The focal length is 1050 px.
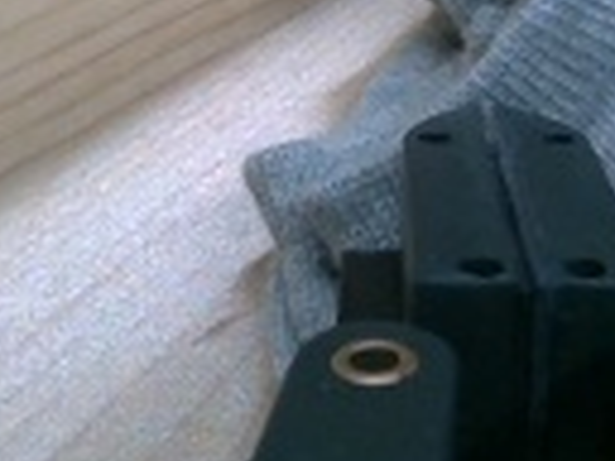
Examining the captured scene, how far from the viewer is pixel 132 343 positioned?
0.116 metres

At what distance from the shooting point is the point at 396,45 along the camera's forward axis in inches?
5.44

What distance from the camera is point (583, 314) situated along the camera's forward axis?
2.51 inches

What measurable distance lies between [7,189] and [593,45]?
0.223 feet

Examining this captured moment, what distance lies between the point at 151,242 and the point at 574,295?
0.067m

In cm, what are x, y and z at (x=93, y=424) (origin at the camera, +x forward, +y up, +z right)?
(11.1, -2.0, -2.2)

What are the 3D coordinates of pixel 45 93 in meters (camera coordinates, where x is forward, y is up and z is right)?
(0.130, 0.017, -0.032)

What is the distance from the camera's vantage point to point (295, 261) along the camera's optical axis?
0.113 meters

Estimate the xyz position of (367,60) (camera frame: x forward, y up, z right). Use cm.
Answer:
(13.7, 2.3, 0.8)

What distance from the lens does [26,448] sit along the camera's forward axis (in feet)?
0.359

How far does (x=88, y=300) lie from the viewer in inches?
4.63

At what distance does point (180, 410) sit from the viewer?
0.370 ft

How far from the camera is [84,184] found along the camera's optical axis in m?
0.124

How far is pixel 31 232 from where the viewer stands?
0.121 m
